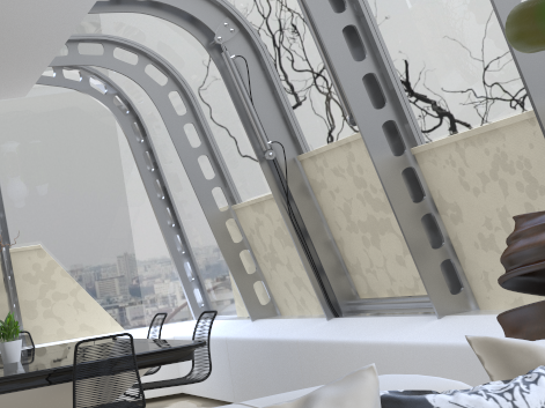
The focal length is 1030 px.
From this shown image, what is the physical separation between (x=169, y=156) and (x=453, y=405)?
323 inches

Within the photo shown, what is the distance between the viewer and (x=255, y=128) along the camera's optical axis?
7.23 metres

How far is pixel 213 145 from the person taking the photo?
8.82m

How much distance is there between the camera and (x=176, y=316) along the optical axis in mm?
10725

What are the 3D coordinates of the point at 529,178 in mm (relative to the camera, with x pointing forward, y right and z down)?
(5151, 1292, -127)

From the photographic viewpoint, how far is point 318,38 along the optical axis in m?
6.00

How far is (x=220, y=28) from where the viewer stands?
285 inches

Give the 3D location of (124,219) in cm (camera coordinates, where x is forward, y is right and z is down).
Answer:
(1042, -150, 16)

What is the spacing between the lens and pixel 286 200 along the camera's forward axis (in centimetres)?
739

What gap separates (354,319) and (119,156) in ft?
13.3

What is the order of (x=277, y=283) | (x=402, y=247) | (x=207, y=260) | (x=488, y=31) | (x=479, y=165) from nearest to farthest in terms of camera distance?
(x=488, y=31) < (x=479, y=165) < (x=402, y=247) < (x=277, y=283) < (x=207, y=260)

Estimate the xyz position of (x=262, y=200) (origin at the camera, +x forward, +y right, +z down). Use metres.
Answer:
(8.19, -0.08, -0.03)

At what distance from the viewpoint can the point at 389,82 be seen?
6.00 metres

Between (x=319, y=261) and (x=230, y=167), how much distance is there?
1.67 m

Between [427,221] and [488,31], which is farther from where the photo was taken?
[427,221]

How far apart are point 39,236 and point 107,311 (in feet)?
3.39

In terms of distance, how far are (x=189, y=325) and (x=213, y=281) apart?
1.69ft

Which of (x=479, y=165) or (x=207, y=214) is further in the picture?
(x=207, y=214)

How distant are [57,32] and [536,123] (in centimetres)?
340

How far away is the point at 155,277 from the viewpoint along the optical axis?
417 inches

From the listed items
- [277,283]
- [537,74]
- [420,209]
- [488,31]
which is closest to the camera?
[537,74]

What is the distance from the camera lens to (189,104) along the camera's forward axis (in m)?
8.83

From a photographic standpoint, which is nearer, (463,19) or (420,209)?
(463,19)
